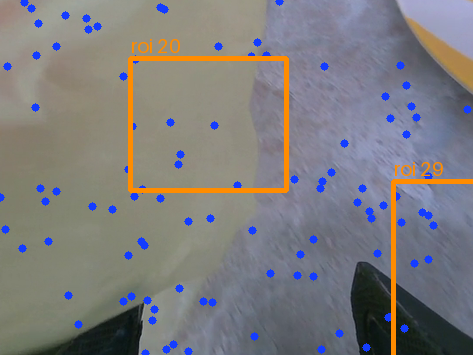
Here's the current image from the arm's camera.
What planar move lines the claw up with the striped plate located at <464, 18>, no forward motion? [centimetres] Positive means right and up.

[8.6, 6.4]

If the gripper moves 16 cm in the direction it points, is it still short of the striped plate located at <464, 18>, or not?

No

